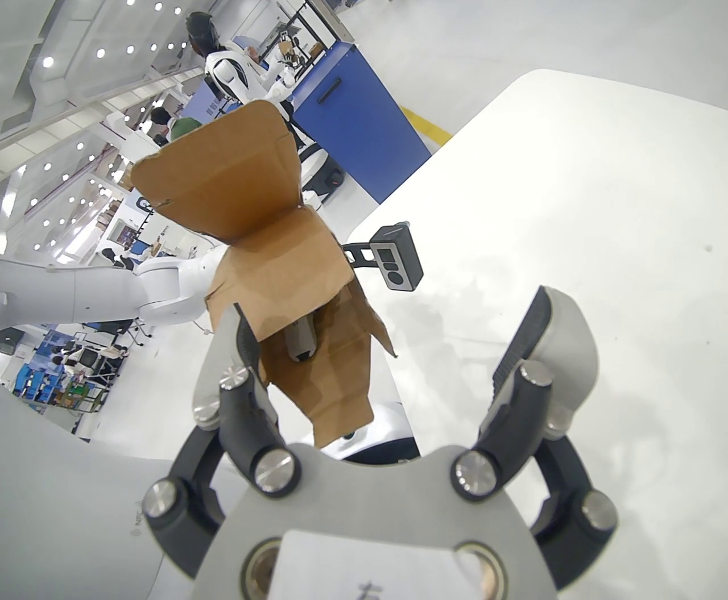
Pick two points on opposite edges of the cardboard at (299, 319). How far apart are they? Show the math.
True size ≈ 18.7 cm
Edge pixels: (196, 130), (359, 427)
Apparent size = √((359 - 196)² + (427 - 130)²) = 339 px
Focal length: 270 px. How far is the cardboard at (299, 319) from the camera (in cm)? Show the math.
Depth = focal length · true size / apparent size = 270 · 18.7 / 339 = 14.9 cm
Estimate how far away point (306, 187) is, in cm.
250.5
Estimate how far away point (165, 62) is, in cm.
505.5
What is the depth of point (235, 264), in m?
0.170
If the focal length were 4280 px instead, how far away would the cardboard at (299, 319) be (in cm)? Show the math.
Depth = focal length · true size / apparent size = 4280 · 18.7 / 339 = 236.1 cm
